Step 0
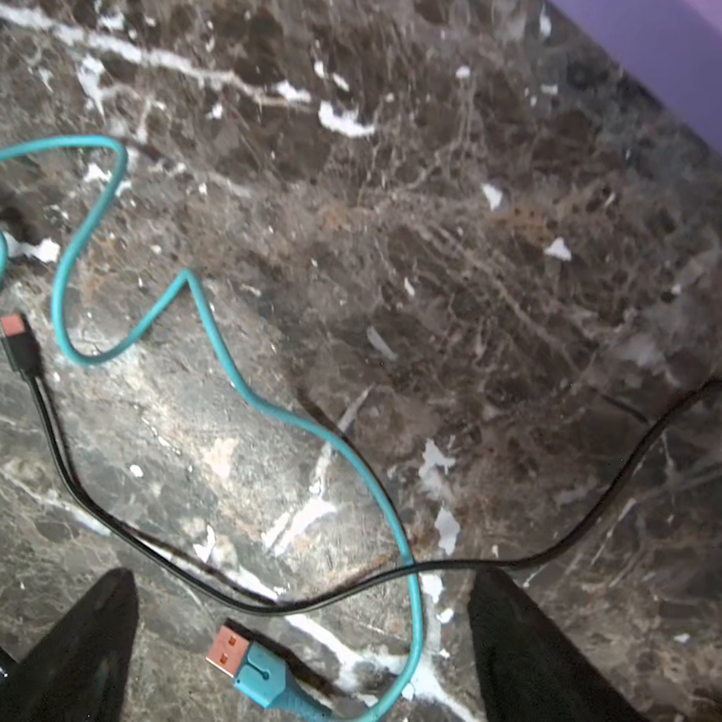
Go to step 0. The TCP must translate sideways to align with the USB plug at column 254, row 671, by 2 cm left.
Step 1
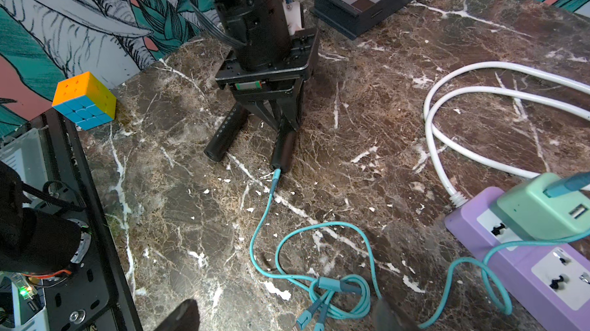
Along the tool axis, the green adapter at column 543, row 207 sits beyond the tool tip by 7 cm.
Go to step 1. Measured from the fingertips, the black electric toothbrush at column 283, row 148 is 20 cm away.
